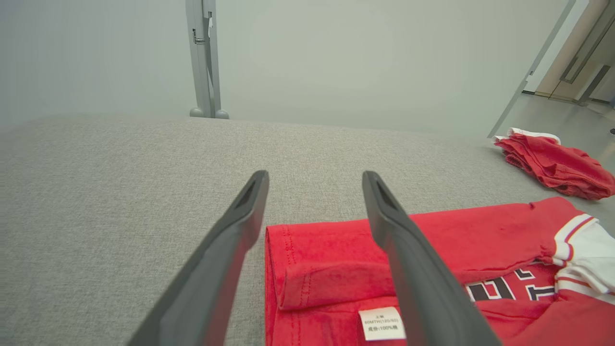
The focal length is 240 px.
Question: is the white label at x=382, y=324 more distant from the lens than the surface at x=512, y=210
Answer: no

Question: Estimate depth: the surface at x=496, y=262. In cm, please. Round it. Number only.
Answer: 21

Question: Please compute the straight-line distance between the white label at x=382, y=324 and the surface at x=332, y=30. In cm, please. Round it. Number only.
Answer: 62

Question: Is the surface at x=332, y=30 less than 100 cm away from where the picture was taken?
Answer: yes

